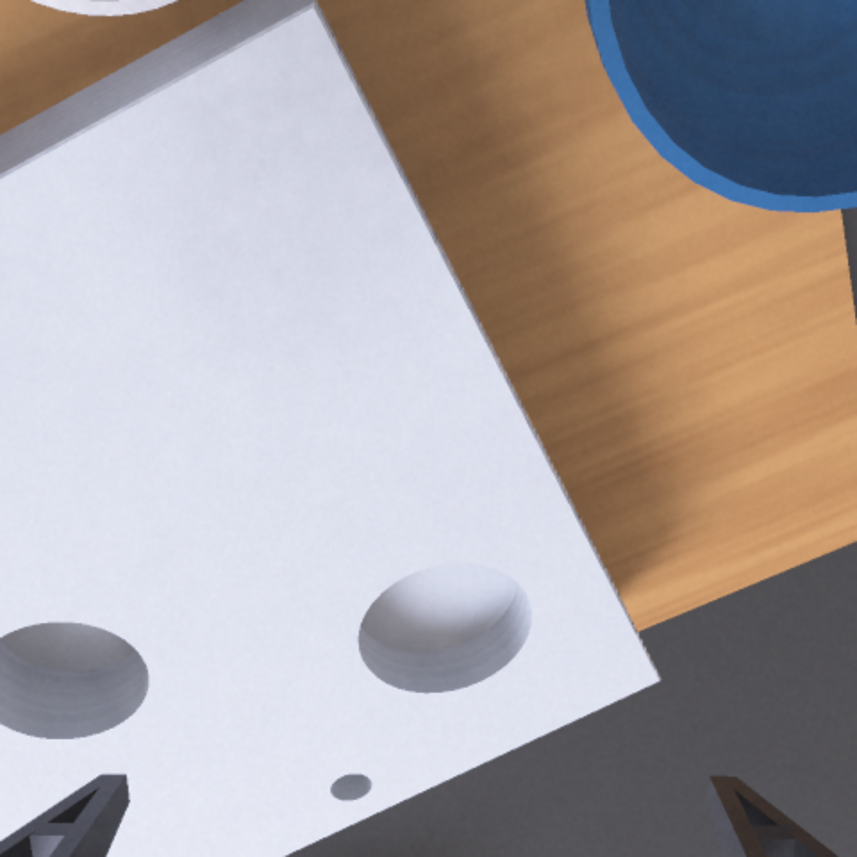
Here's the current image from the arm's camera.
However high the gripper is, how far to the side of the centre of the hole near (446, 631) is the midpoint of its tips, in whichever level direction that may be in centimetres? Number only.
4.1
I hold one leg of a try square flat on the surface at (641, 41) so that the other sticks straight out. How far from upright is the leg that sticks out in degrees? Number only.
53
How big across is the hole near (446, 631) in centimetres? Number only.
4.1
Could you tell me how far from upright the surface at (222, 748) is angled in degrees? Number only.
90
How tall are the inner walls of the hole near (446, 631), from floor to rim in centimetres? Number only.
1.4
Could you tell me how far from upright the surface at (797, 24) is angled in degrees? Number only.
89
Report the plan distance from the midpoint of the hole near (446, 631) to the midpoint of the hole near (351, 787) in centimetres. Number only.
5.6
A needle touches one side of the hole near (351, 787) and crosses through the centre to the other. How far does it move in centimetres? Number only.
1.1
